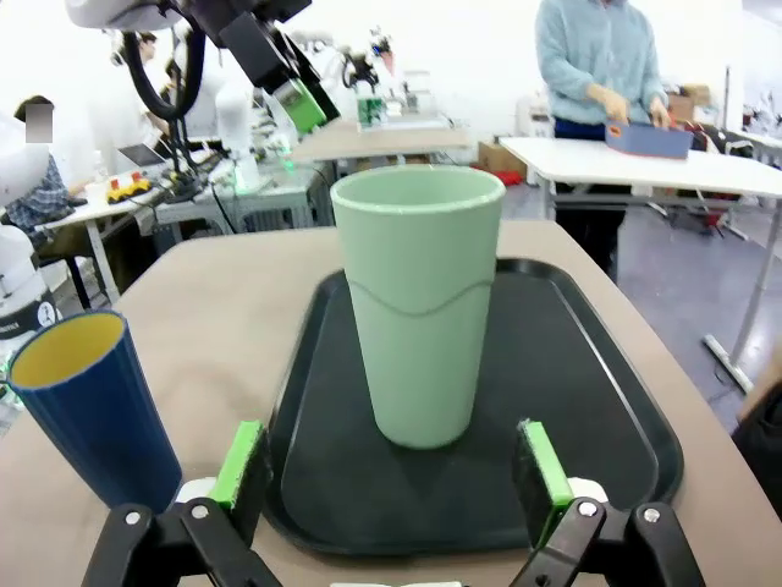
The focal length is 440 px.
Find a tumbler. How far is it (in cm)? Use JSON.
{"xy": [418, 295], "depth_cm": 20.7}
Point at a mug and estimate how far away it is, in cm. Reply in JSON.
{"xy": [87, 405], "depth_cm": 17.4}
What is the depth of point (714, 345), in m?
1.678
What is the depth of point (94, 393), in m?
0.176
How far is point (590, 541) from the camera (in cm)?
7.7
